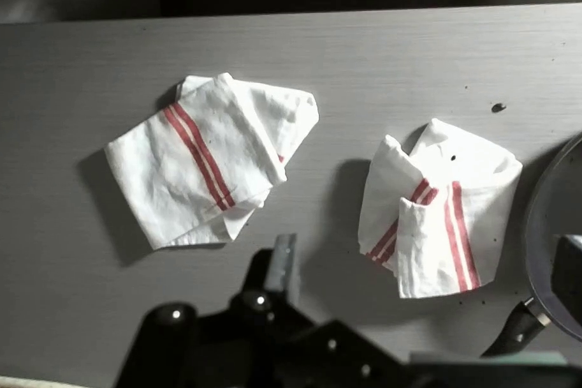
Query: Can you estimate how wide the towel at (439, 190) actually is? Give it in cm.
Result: 16.8
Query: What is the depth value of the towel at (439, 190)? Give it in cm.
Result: 50.3
